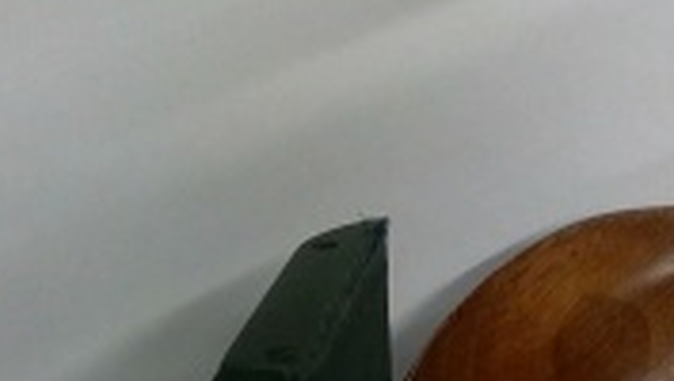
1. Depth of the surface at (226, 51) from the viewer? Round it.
Approximately 0.14m.
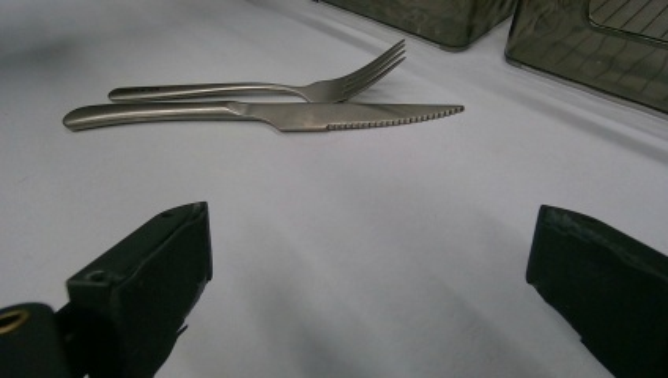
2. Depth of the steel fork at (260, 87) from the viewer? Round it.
Approximately 0.20m.
